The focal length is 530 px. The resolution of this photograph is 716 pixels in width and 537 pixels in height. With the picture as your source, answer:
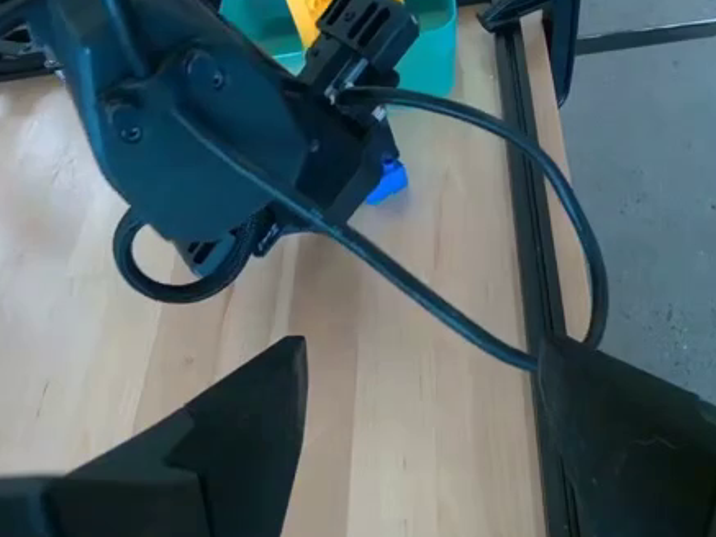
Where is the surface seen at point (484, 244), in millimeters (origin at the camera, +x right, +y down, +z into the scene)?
(81, -15, 339)

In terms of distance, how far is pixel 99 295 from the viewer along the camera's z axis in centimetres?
39.4

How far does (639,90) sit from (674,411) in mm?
1510

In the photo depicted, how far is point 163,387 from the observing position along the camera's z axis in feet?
1.122

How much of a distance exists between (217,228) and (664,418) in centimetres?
16.1

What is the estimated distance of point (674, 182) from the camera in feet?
3.867

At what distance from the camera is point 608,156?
4.124ft

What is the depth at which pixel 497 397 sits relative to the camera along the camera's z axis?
28.7 cm

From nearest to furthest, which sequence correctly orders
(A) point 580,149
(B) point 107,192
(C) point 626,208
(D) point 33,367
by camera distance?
(D) point 33,367, (B) point 107,192, (C) point 626,208, (A) point 580,149

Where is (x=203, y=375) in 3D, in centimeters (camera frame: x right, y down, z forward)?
(-9.7, 6.8, 34.0)

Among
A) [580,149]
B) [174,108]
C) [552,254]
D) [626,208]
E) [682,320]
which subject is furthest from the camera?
[580,149]

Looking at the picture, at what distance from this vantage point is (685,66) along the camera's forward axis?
1.338m

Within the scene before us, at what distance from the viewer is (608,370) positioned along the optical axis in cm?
8.6

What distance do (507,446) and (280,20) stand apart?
41.0 cm

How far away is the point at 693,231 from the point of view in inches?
43.71

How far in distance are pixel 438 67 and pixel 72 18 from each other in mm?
274

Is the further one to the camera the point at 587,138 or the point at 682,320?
the point at 587,138

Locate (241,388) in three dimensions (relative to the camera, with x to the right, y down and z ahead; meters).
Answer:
(-0.017, 0.018, 0.080)

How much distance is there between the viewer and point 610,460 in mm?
79

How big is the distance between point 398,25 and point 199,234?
14.1cm

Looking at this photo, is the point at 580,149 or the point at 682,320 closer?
the point at 682,320

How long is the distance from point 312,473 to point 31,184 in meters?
0.373

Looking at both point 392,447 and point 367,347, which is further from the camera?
point 367,347
